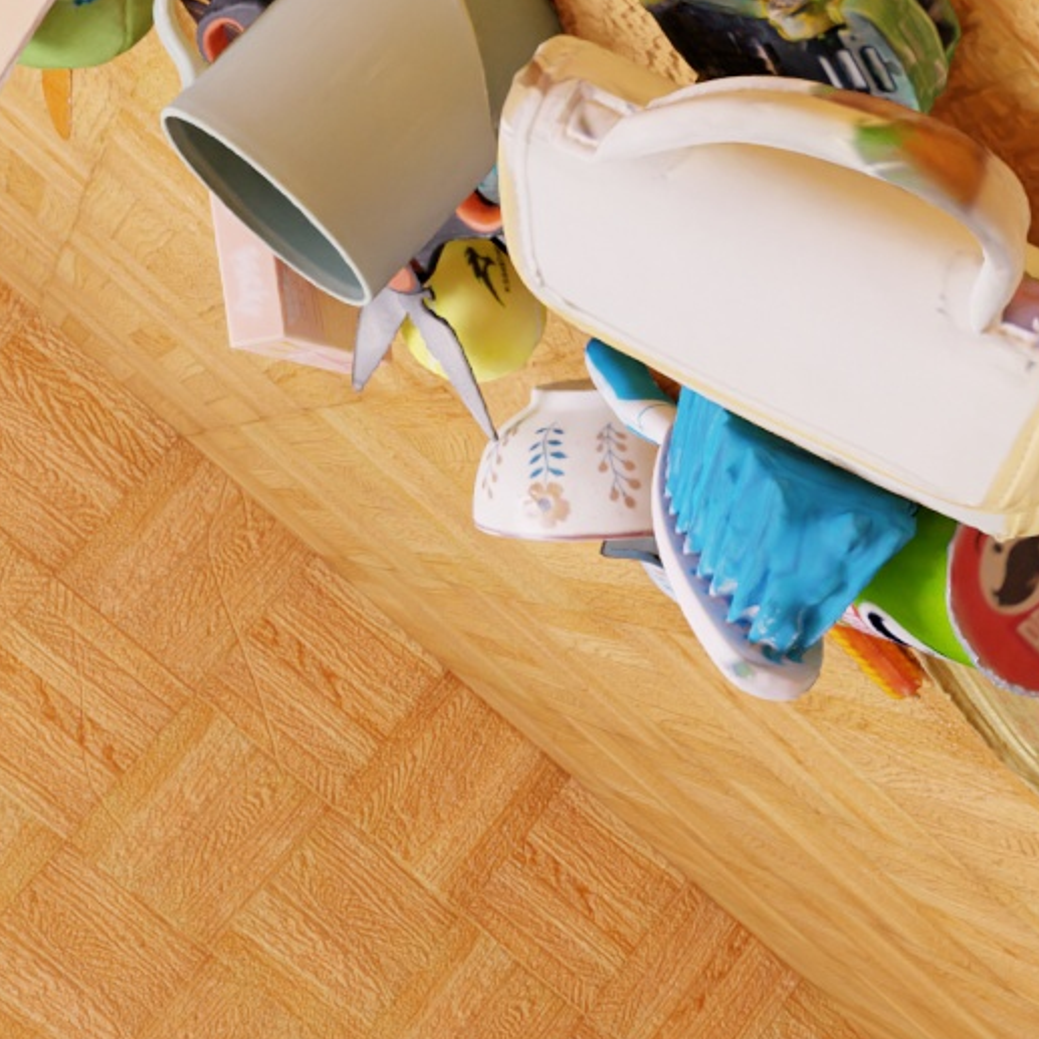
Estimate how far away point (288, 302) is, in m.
0.806
